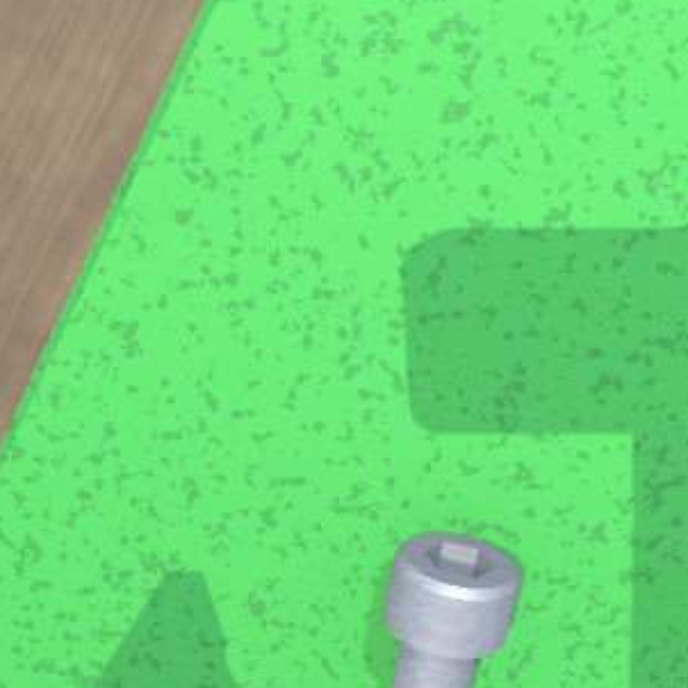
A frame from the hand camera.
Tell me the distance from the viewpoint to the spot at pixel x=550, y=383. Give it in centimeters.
16.9
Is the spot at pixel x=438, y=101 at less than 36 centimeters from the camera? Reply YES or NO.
YES
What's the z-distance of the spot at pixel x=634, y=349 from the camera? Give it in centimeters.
16.6
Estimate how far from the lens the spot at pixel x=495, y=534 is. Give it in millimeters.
177
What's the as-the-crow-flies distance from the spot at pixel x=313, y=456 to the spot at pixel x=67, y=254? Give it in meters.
0.862
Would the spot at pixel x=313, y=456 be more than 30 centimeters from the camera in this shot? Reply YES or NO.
NO
